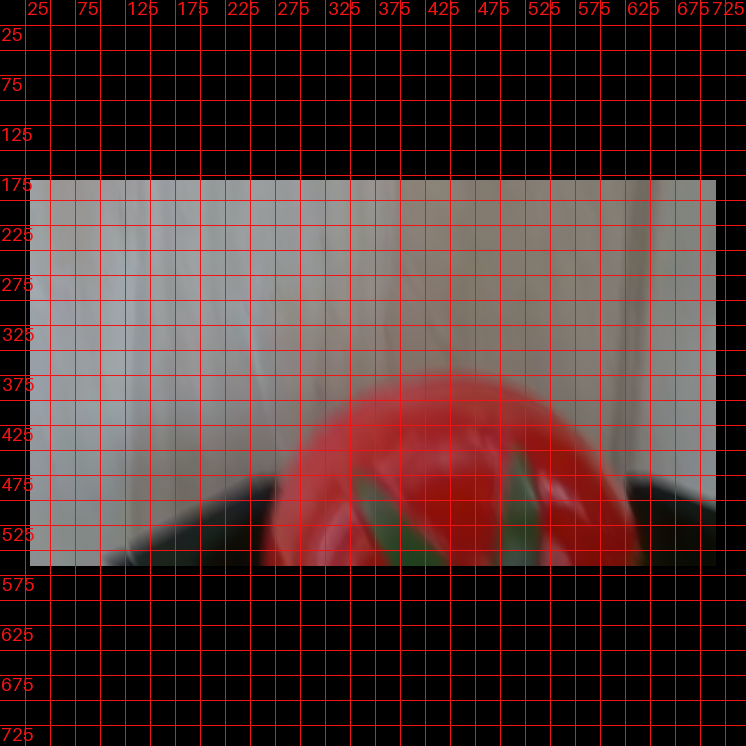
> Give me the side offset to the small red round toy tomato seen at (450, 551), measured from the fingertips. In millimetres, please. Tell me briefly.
Probably 4mm to the left.
